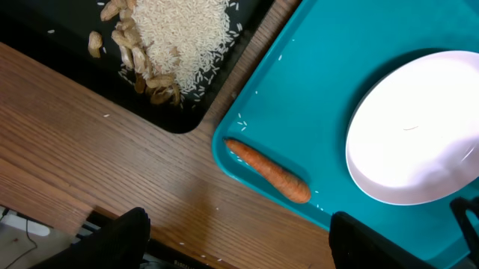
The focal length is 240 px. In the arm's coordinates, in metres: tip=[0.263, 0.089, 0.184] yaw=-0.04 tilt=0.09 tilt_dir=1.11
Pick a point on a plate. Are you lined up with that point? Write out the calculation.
Plate: pixel (413, 139)
Where the gripper would land: (233, 105)
Gap right in the image ≈ 0.219 m
Gap up in the image ≈ -0.042 m
Image right, in the arm's axes = (cos(yaw), sin(yaw)) = (cos(-0.04), sin(-0.04)) = (0.999, -0.040)
Image up, in the arm's axes = (-sin(yaw), cos(yaw)) = (0.040, 0.999)
Move = gap right × image right + gap up × image up = 0.219 × (0.999, -0.040) + (-0.042) × (0.040, 0.999) = (0.217, -0.051) m
New position = tip + move = (0.263, 0.089) + (0.217, -0.051) = (0.480, 0.038) m
Length of the move = √(0.217² + (-0.051)²) = 0.223 m
Lined up (within 0.02 m)? 0.223 ≥ 0.02, so no
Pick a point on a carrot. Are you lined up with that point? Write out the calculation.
Carrot: pixel (288, 184)
Where the gripper would land: (233, 105)
Gap right in the image ≈ 0.065 m
Gap up in the image ≈ -0.092 m
Image right, in the arm's axes = (cos(yaw), sin(yaw)) = (cos(-0.04), sin(-0.04)) = (0.999, -0.040)
Image up, in the arm's axes = (-sin(yaw), cos(yaw)) = (0.040, 0.999)
Move = gap right × image right + gap up × image up = 0.065 × (0.999, -0.040) + (-0.092) × (0.040, 0.999) = (0.061, -0.095) m
New position = tip + move = (0.263, 0.089) + (0.061, -0.095) = (0.324, -0.006) m
Length of the move = √(0.061² + (-0.095)²) = 0.113 m
Lined up (within 0.02 m)? 0.113 ≥ 0.02, so no
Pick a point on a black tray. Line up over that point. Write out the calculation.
Black tray: pixel (32, 17)
Where the gripper would land: (233, 105)
Gap right in the image ≈ -0.196 m
Gap up in the image ≈ 0.086 m
Image right, in the arm's axes = (cos(yaw), sin(yaw)) = (cos(-0.04), sin(-0.04)) = (0.999, -0.040)
Image up, in the arm's axes = (-sin(yaw), cos(yaw)) = (0.040, 0.999)
Move = gap right × image right + gap up × image up = -0.196 × (0.999, -0.040) + 0.086 × (0.040, 0.999) = (-0.192, 0.094) m
New position = tip + move = (0.263, 0.089) + (-0.192, 0.094) = (0.071, 0.183) m
Length of the move = √((-0.192)² + 0.094²) = 0.214 m
Lined up before moving (within 0.02 m)? 0.214 ≥ 0.02, so no
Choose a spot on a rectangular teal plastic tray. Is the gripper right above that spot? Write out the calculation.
Rectangular teal plastic tray: pixel (348, 39)
Where the gripper would land: (233, 105)
Gap right in the image ≈ 0.118 m
Gap up in the image ≈ 0.069 m
Image right, in the arm's axes = (cos(yaw), sin(yaw)) = (cos(-0.04), sin(-0.04)) = (0.999, -0.040)
Image up, in the arm's axes = (-sin(yaw), cos(yaw)) = (0.040, 0.999)
Move = gap right × image right + gap up × image up = 0.118 × (0.999, -0.040) + 0.069 × (0.040, 0.999) = (0.121, 0.064) m
New position = tip + move = (0.263, 0.089) + (0.121, 0.064) = (0.384, 0.153) m
Length of the move = √(0.121² + 0.064²) = 0.137 m
Lined up (within 0.02 m)? 0.137 ≥ 0.02, so no
